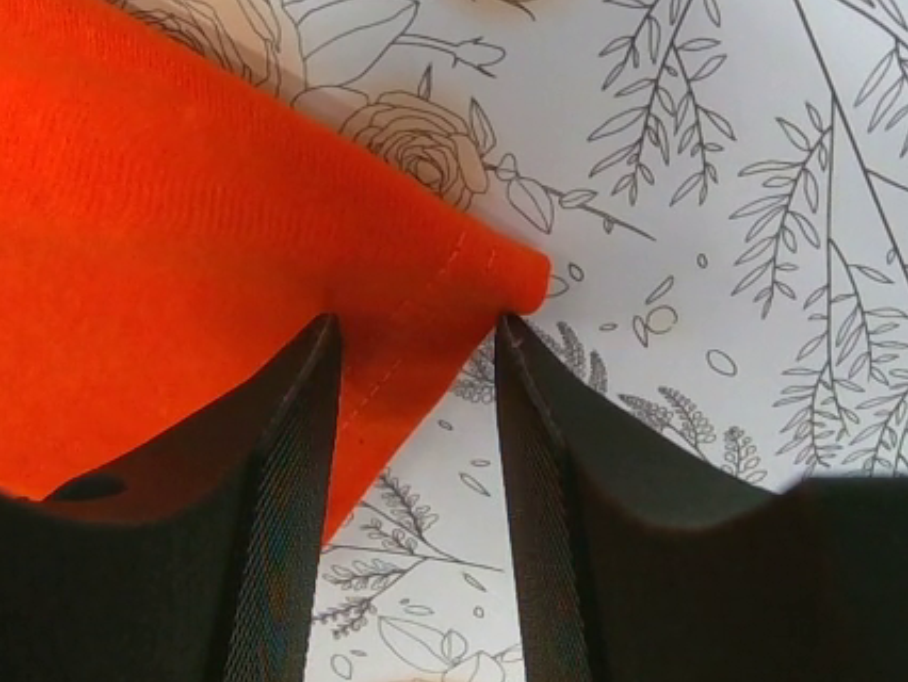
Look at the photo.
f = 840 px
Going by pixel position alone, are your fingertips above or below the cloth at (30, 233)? below
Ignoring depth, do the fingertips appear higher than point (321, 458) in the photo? yes
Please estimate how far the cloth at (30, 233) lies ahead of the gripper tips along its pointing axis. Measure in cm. 1.0
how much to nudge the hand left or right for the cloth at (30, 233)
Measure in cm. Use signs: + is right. -6.6
